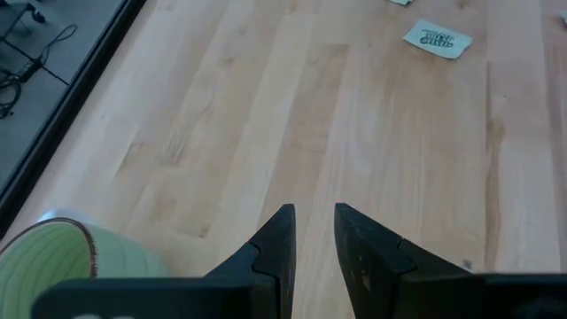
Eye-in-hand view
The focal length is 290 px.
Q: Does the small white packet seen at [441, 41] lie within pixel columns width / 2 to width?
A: yes
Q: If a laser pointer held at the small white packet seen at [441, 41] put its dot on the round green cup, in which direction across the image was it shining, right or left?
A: left
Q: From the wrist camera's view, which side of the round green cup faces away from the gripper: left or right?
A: left
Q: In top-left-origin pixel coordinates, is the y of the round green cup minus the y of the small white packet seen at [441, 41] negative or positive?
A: positive
